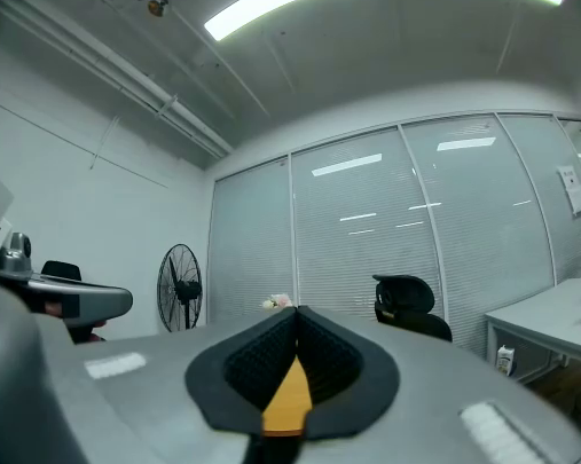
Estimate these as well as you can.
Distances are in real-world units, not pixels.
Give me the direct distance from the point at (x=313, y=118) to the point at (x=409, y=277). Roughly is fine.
182 centimetres

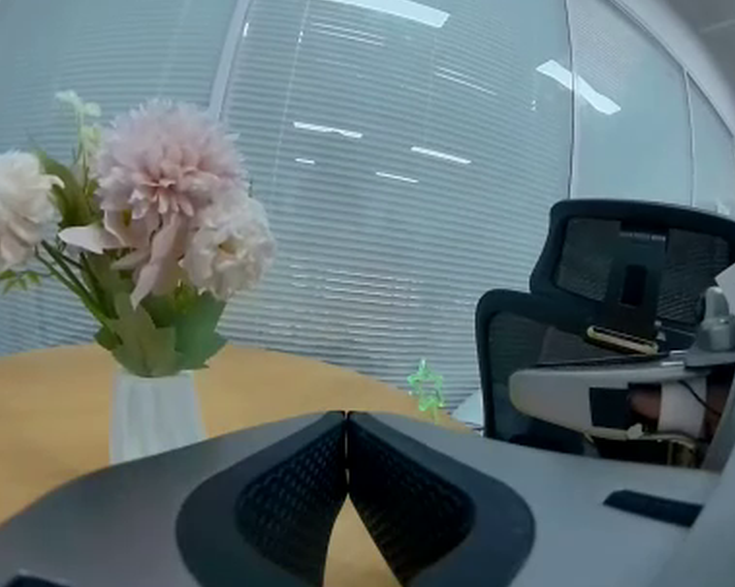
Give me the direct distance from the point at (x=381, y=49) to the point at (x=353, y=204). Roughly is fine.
45 centimetres

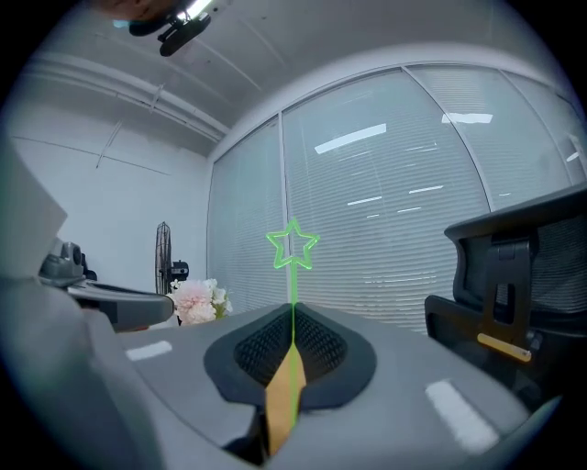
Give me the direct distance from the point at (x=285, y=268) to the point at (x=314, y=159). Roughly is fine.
71 centimetres

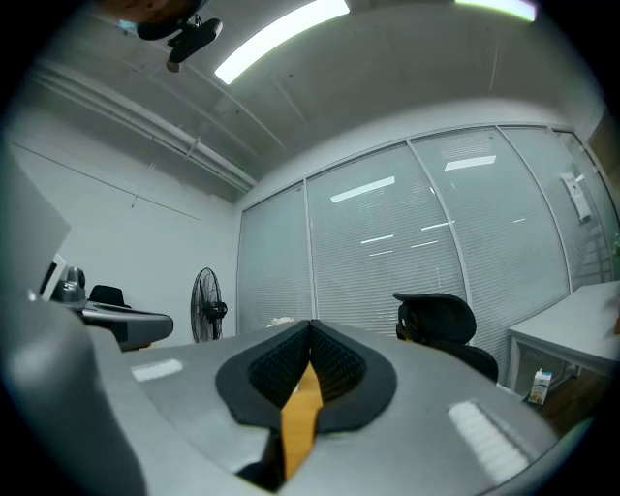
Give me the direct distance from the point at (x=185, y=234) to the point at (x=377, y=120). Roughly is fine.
264 centimetres

